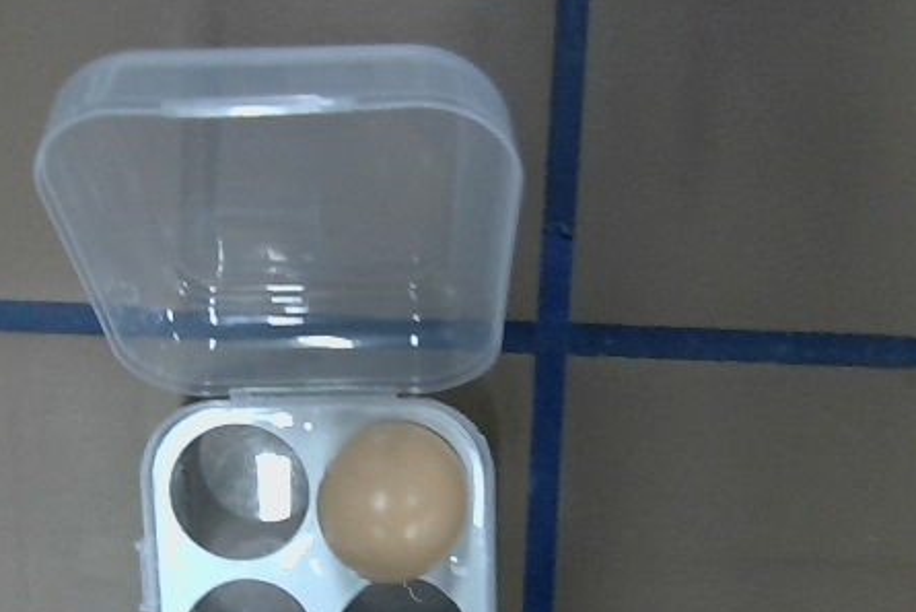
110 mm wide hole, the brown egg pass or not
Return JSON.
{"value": true}

